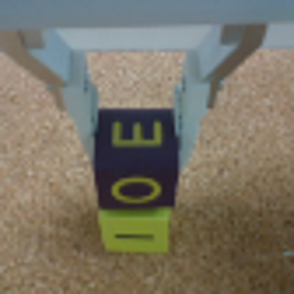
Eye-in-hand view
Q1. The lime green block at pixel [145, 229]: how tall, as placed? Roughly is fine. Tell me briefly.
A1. It's 3 cm tall.

